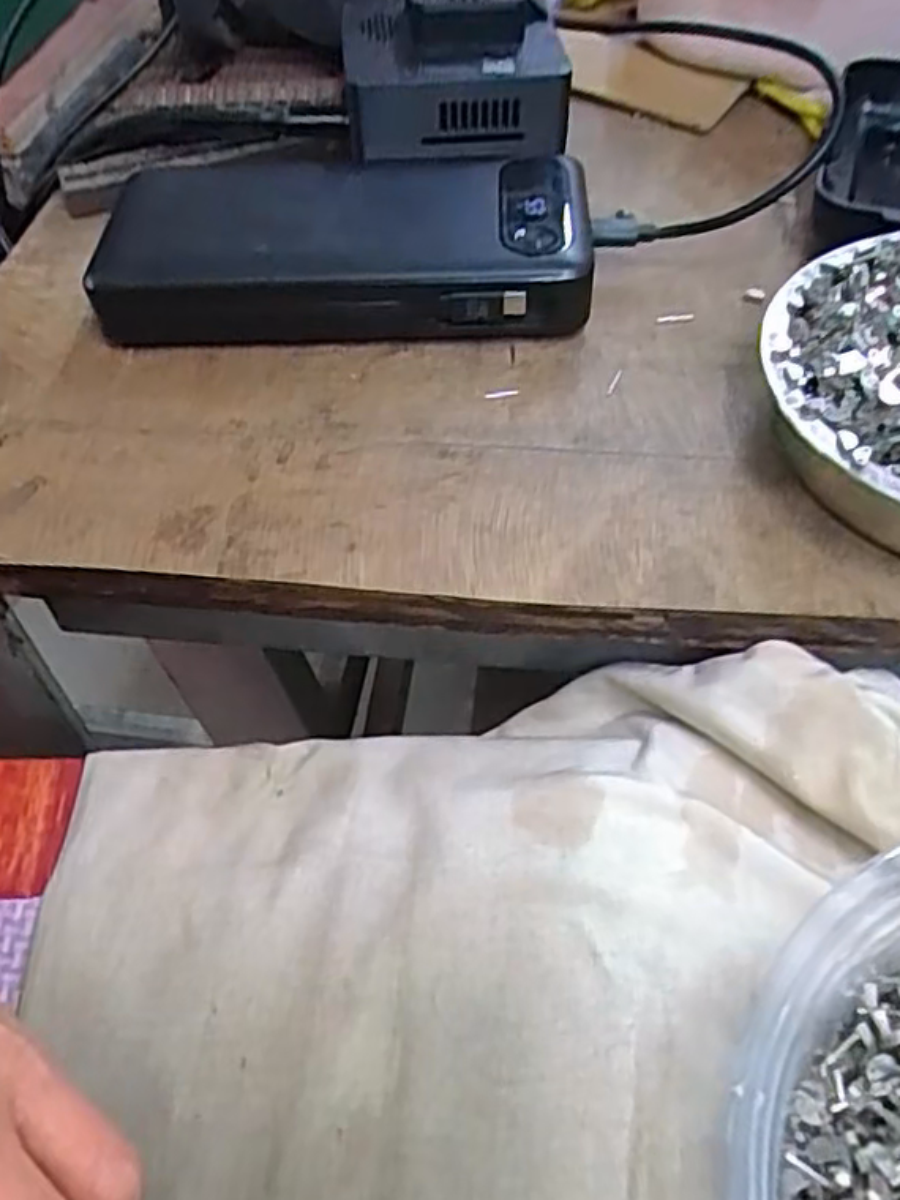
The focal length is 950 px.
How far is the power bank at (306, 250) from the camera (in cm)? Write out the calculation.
Endpoints: (92, 256), (593, 243)
Real size ≈ 16.4 cm
Size in the image = √((593 − 92)² + (256 − 243)²) = 501 px
Depth = focal length × real size / size in the image = 950 × 16.4 / 501 = 31.1 cm
